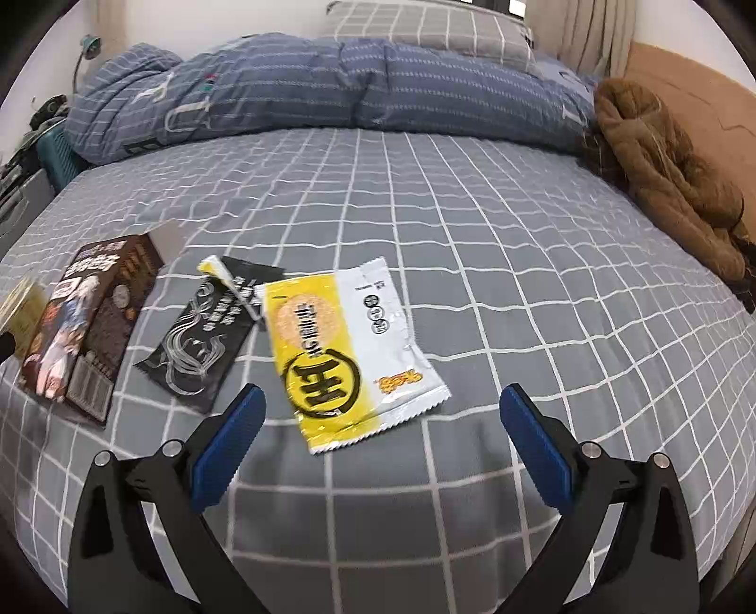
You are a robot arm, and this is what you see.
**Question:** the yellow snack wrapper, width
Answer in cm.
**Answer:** 7.8 cm wide.

